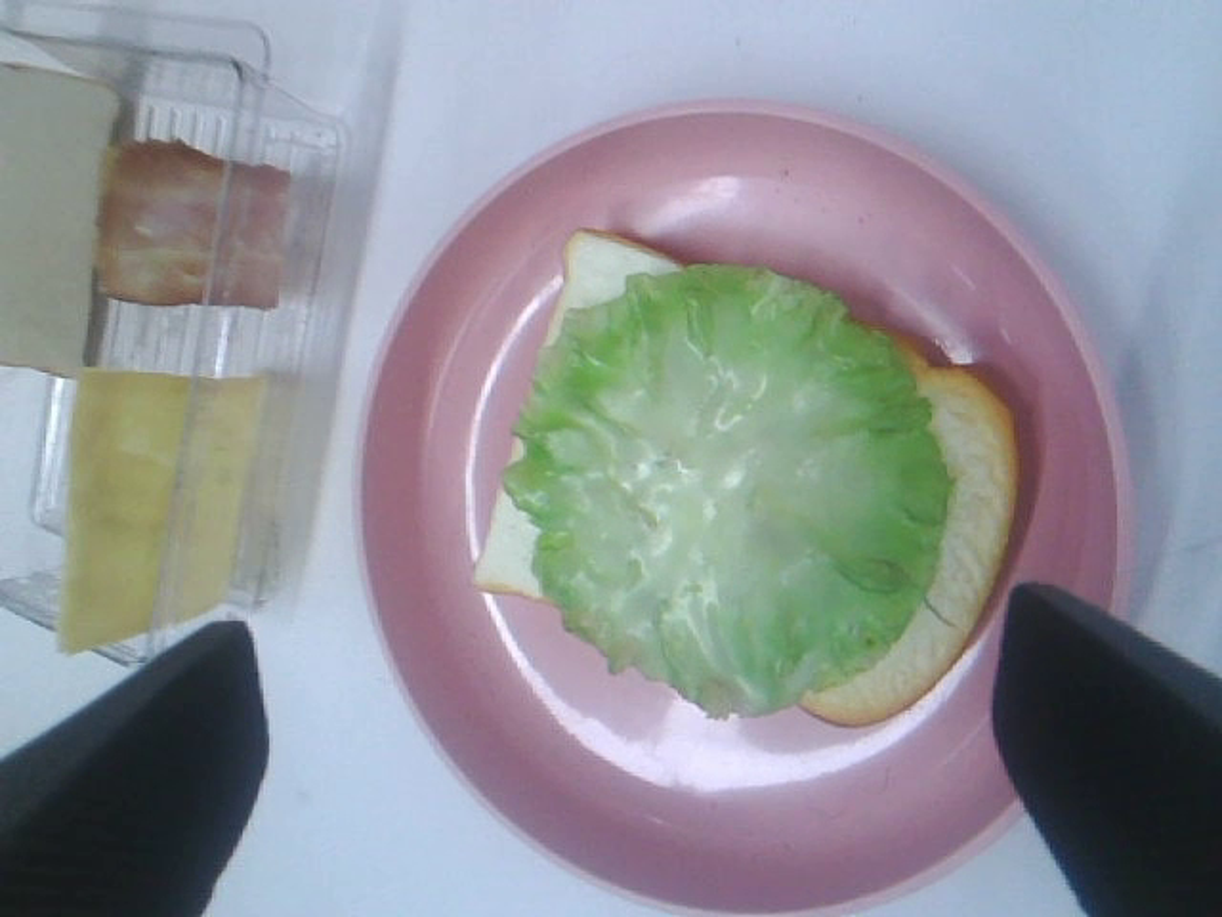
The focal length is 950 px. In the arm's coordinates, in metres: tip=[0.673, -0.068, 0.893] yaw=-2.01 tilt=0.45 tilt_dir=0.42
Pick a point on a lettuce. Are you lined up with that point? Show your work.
Lettuce: pixel (732, 482)
Going straight down, the gripper lands at: (767, 516)
Offset right in the image ≈ -0.009 m
Offset up in the image ≈ 0.008 m
Image right, in the arm's axes = (cos(yaw), sin(yaw)) = (cos(-2.01), sin(-2.01)) = (-0.425, -0.905)
Image up, in the arm's axes = (-sin(yaw), cos(yaw)) = (0.905, -0.425)
Move = offset right × image right + offset up × image up = -0.009 × (-0.425, -0.905) + 0.008 × (0.905, -0.425) = (0.011, 0.005) m
New position = tip + move = (0.673, -0.068) + (0.011, 0.005) = (0.684, -0.063) m
Distance to move = √(0.011² + 0.005²) = 0.012 m
Lined up (within 0.02 m)? 0.012 < 0.02, so yes
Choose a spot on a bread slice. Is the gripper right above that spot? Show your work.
Bread slice: pixel (974, 428)
Going straight down, the gripper lands at: (767, 516)
Offset right in the image ≈ 0.047 m
Offset up in the image ≈ 0.023 m
Image right, in the arm's axes = (cos(yaw), sin(yaw)) = (cos(-2.01), sin(-2.01)) = (-0.425, -0.905)
Image up, in the arm's axes = (-sin(yaw), cos(yaw)) = (0.905, -0.425)
Move = offset right × image right + offset up × image up = 0.047 × (-0.425, -0.905) + 0.023 × (0.905, -0.425) = (0.001, -0.052) m
New position = tip + move = (0.673, -0.068) + (0.001, -0.052) = (0.674, -0.120) m
Distance to move = √(0.001² + (-0.052)²) = 0.052 m
Lined up (within 0.02 m)? 0.052 ≥ 0.02, so no
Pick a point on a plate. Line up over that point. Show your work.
Plate: pixel (684, 810)
Going straight down, the gripper lands at: (767, 516)
Offset right in the image ≈ -0.026 m
Offset up in the image ≈ -0.091 m
Image right, in the arm's axes = (cos(yaw), sin(yaw)) = (cos(-2.01), sin(-2.01)) = (-0.425, -0.905)
Image up, in the arm's axes = (-sin(yaw), cos(yaw)) = (0.905, -0.425)
Move = offset right × image right + offset up × image up = -0.026 × (-0.425, -0.905) + (-0.091) × (0.905, -0.425) = (-0.071, 0.062) m
New position = tip + move = (0.673, -0.068) + (-0.071, 0.062) = (0.602, -0.006) m
Distance to move = √((-0.071)² + 0.062²) = 0.094 m
Already lined up (within 0.02 m)? 0.094 ≥ 0.02, so no
